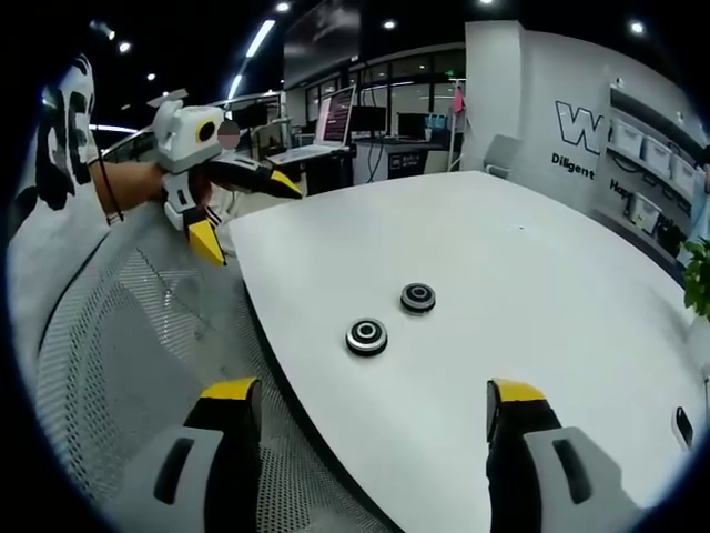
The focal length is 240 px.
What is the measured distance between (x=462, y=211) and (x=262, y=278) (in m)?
0.490

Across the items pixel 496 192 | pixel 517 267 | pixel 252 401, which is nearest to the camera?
pixel 252 401

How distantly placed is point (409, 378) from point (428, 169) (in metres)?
2.531

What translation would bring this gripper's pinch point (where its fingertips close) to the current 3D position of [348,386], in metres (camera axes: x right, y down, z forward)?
(-0.020, 0.045, 0.077)

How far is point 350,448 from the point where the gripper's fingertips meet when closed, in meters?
0.088

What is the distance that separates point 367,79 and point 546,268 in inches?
195.24

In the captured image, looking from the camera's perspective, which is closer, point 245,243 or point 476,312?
point 476,312

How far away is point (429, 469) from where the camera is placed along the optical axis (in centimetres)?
13.3

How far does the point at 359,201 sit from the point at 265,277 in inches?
13.92

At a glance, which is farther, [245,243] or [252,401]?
[245,243]

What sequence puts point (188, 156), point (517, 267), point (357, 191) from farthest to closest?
point (357, 191) → point (517, 267) → point (188, 156)

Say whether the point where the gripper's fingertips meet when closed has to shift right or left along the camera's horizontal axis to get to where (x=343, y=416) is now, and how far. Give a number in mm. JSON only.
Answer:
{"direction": "left", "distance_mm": 24}

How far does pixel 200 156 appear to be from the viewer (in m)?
0.189

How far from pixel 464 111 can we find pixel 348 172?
2022 mm

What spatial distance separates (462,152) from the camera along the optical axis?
228.2 cm

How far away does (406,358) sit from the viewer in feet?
0.745

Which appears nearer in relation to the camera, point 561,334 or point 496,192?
point 561,334

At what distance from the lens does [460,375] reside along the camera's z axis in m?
0.205

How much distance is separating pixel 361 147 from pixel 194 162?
7.264ft

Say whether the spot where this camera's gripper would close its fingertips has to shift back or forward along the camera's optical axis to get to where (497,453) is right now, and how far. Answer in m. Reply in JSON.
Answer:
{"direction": "back", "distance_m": 0.068}

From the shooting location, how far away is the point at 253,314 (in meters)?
0.299

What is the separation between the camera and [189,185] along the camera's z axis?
0.193 meters

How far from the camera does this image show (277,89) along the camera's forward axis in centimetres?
381.6

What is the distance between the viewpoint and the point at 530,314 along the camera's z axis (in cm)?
26.3

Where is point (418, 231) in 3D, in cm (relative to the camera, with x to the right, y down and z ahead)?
(10.5, -8.2, 45.7)

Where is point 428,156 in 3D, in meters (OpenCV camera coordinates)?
(0.666, -1.240, 2.223)

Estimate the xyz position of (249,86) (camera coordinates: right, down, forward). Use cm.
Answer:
(-254.2, -405.3, 341.2)
